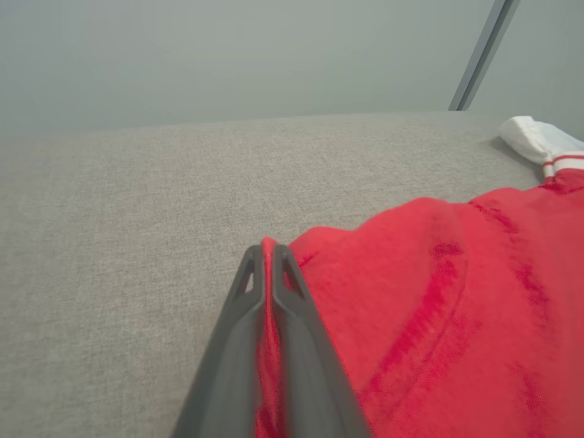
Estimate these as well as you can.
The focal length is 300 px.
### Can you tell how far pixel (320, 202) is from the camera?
Around 18.7 centimeters.

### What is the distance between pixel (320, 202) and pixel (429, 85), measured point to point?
Estimated: 60.9 centimeters.

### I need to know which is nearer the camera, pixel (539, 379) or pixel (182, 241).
Pixel (539, 379), by the look of it.

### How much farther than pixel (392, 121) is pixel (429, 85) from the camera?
34.3 centimeters farther.

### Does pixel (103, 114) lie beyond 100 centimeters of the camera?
No

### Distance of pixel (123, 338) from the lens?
It's 11.4 centimeters away.

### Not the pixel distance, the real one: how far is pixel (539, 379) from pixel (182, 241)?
Roughly 15.7 centimeters in a straight line.

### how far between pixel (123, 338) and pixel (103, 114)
I get 49.2 centimeters.

